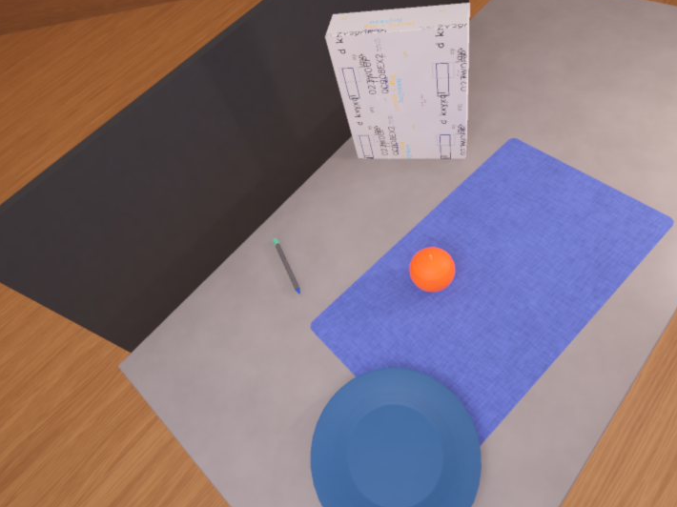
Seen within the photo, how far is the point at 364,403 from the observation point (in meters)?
0.634

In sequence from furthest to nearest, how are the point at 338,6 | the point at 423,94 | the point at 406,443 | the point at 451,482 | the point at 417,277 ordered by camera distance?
1. the point at 338,6
2. the point at 423,94
3. the point at 417,277
4. the point at 406,443
5. the point at 451,482

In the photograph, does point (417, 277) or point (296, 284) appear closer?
point (417, 277)

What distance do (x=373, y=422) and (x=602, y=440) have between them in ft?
2.655

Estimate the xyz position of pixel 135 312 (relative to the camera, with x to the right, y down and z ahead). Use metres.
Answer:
(-0.409, 0.118, 0.927)

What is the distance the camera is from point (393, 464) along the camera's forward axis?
591 millimetres

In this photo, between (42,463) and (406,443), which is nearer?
(406,443)

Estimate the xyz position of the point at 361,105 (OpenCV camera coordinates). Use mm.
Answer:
(40, -252, 764)

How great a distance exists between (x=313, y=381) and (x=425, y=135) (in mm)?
458

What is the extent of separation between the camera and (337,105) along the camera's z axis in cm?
105.9

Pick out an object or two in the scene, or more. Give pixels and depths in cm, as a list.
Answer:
- pen [286,266]: 78.1 cm
- box [404,80]: 70.1 cm
- plate [395,455]: 59.6 cm

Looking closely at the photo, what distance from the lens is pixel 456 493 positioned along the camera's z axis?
1.806 feet

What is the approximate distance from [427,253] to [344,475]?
32.3 centimetres

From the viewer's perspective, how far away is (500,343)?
642 millimetres

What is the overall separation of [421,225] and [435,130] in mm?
168

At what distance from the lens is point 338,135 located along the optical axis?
1.121 m

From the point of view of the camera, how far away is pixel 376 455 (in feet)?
1.973

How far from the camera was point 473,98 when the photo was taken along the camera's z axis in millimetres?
898
